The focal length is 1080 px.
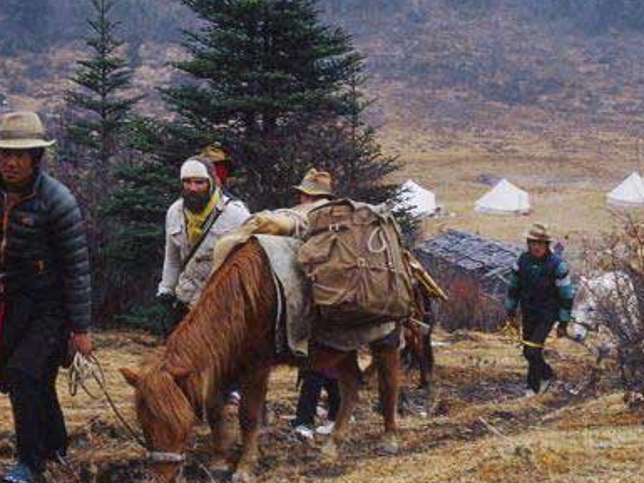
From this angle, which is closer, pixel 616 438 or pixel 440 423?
pixel 616 438

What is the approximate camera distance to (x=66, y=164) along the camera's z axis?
71.9 ft

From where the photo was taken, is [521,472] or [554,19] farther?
[554,19]

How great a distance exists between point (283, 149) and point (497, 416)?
6950 mm

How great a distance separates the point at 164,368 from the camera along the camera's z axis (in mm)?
5533

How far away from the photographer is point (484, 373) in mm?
12002

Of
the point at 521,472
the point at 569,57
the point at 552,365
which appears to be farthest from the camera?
the point at 569,57

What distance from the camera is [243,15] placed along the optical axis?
14.9 meters

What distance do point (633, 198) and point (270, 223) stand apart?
96.2 feet

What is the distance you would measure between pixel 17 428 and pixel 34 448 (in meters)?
0.13

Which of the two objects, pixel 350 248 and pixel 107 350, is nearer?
pixel 350 248

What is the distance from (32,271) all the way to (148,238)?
9354 mm

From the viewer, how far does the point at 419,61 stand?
206 ft

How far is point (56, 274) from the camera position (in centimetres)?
535

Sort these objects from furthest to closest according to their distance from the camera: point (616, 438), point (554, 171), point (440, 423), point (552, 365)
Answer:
point (554, 171) > point (552, 365) > point (440, 423) > point (616, 438)

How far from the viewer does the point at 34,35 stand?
62.3 m

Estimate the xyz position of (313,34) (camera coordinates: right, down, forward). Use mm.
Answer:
(-116, -2913, 15116)

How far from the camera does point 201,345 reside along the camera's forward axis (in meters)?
5.74

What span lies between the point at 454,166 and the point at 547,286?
35.3m

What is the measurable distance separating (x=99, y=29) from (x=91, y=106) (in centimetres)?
254

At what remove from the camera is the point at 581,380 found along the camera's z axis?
11.3 metres

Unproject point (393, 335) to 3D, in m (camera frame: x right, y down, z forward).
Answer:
(0.48, 0.62, 7.20)

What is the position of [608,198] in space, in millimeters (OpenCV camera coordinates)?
(9326, -1418, 34945)
